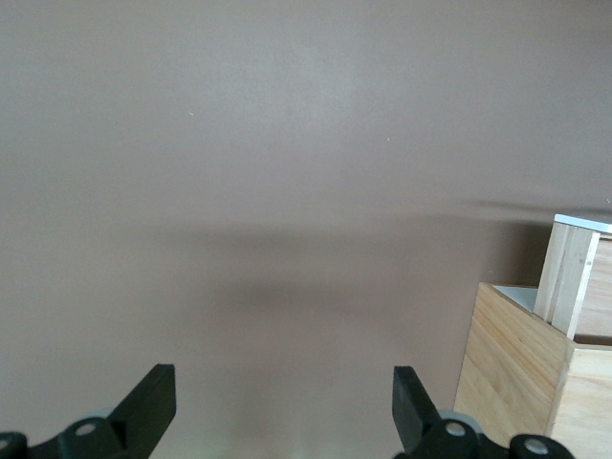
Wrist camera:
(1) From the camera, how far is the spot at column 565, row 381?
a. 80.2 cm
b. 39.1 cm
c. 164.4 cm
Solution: b
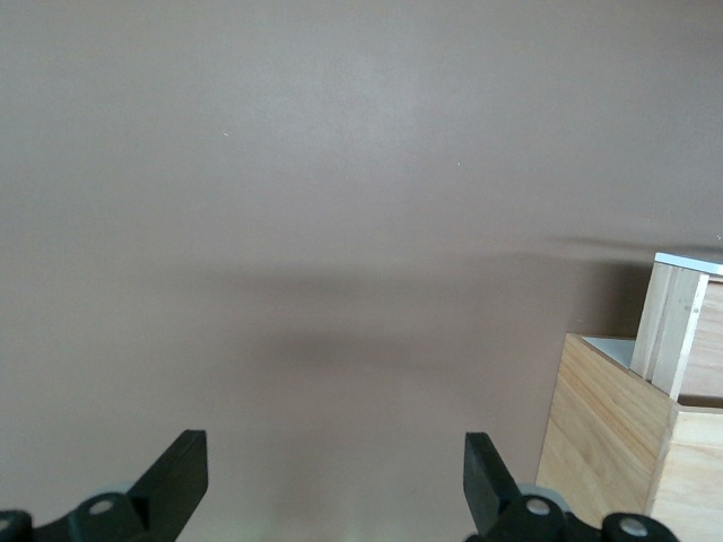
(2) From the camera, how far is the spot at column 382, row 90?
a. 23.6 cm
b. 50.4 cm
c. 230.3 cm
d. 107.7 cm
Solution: b
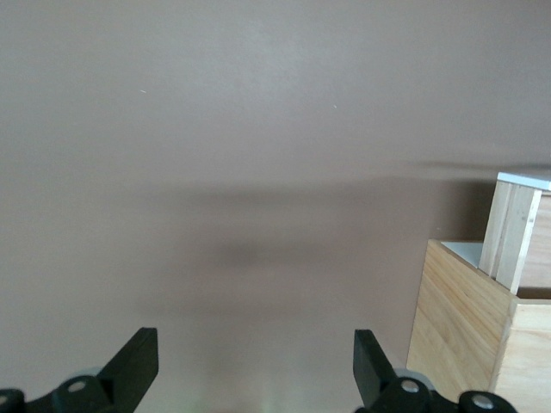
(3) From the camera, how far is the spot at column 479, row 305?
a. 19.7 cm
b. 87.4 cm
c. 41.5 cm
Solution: c
